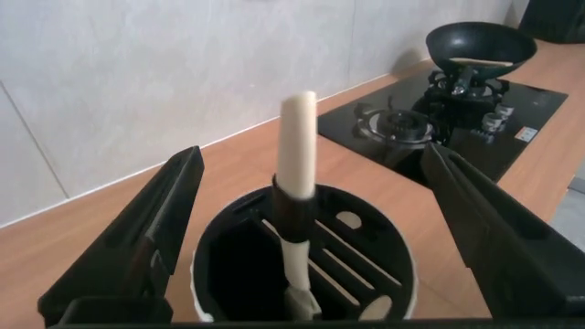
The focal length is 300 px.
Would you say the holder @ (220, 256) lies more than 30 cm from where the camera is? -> nope
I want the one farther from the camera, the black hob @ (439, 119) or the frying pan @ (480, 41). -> the frying pan
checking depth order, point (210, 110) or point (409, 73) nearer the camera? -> point (210, 110)
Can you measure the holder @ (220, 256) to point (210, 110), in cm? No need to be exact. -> 51 cm
